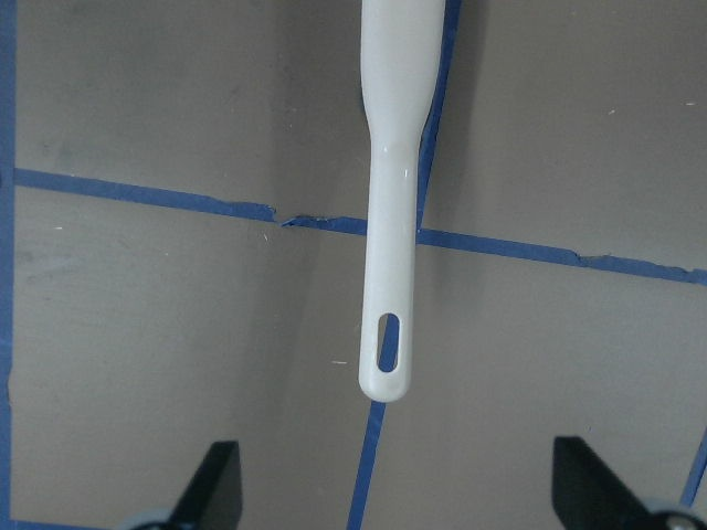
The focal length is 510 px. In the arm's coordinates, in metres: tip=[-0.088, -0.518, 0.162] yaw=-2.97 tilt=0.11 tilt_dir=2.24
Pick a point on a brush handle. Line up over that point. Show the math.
Brush handle: pixel (401, 30)
Where the gripper would land: (372, 356)
Error right in the image: about 0.017 m
Error up in the image: about 0.151 m
Image right, in the arm's axes = (cos(yaw), sin(yaw)) = (cos(-2.97), sin(-2.97)) = (-0.985, -0.171)
Image up, in the arm's axes = (-sin(yaw), cos(yaw)) = (0.171, -0.985)
Move = error right * image right + error up * image up = 0.017 * (-0.985, -0.171) + 0.151 * (0.171, -0.985) = (0.009, -0.152) m
Goal = tip + move = (-0.088, -0.518) + (0.009, -0.152) = (-0.079, -0.670) m
Distance to move = sqrt(0.009^2 + (-0.152)^2) = 0.152 m
Lined up already (within 0.02 m)? 0.152 >= 0.02, so no
